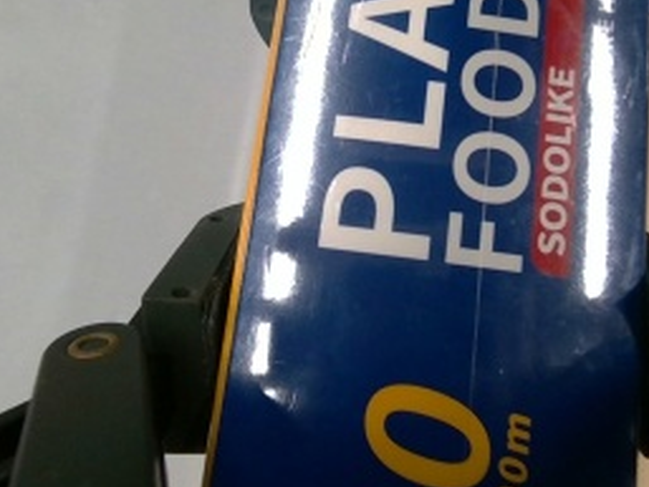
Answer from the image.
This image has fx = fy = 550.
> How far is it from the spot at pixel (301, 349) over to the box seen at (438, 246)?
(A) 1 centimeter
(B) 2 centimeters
(B)
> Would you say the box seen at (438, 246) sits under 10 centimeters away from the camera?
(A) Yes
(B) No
(A)
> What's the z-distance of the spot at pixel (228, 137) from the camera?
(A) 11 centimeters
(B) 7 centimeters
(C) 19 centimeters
(C)
